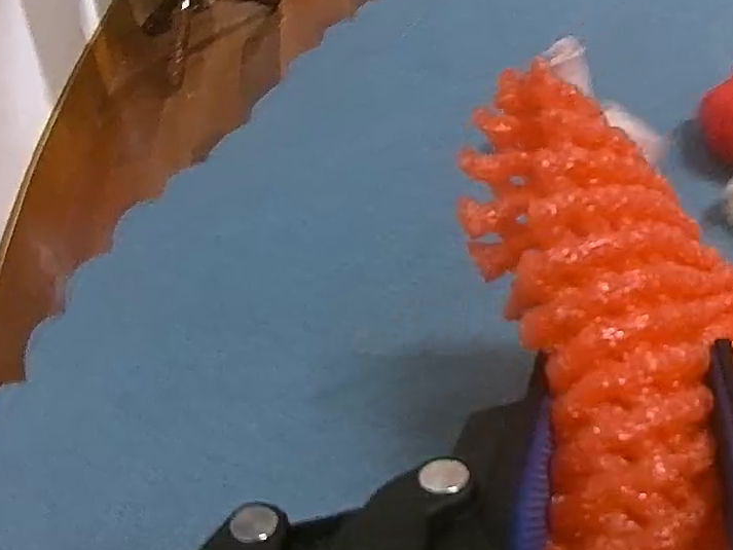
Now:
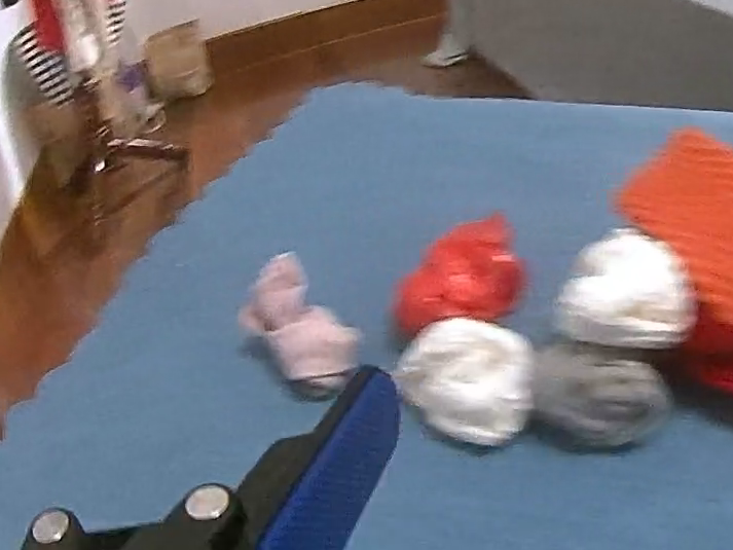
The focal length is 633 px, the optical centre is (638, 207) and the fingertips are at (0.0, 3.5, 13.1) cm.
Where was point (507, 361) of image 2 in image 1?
out of view
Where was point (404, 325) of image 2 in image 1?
[720, 137]
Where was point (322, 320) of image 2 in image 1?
[622, 118]
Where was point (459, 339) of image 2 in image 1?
out of view
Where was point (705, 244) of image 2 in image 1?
out of view
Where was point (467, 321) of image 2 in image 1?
out of view
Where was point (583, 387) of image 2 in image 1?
out of view
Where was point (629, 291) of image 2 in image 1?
out of view
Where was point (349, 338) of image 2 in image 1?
[656, 144]
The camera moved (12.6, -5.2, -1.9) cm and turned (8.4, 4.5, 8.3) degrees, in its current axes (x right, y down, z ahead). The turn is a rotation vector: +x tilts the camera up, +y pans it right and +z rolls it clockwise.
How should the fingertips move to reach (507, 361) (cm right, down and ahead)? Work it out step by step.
In image 1: out of view, so can't triangulate
Estimated depth ≈ 24.8 cm
Right of the camera ≈ -5.3 cm
Down from the camera ≈ 6.3 cm
Offset = (right, down, depth) − fingertips = (-5.3, 6.3, 24.8) − (0.0, 3.5, 13.1) = (-5.3, 2.8, 11.7) cm
Is that point where the fingertips would close? no
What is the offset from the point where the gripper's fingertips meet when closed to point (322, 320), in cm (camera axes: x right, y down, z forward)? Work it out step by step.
In image 1: (622, 118)
Lens distortion: too large to triangulate
Estimated depth ≈ 28.1 cm
Right of the camera ≈ -15.6 cm
Down from the camera ≈ 5.6 cm
Offset = (right, down, depth) − fingertips = (-15.6, 5.6, 28.1) − (0.0, 3.5, 13.1) = (-15.6, 2.1, 15.0) cm
Is that point where the fingertips would close? no
